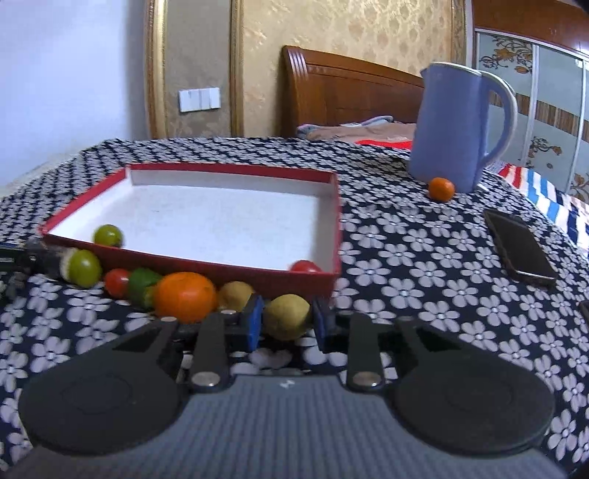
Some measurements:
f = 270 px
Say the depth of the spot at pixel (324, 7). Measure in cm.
112.6 centimeters.
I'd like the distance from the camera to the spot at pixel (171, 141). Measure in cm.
69.7 centimeters.
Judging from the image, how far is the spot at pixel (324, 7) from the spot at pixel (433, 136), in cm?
128.2 centimeters.
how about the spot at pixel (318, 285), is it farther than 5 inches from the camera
Yes.
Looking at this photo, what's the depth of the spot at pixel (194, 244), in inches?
10.4 inches.
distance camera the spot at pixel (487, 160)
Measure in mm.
387 millimeters.
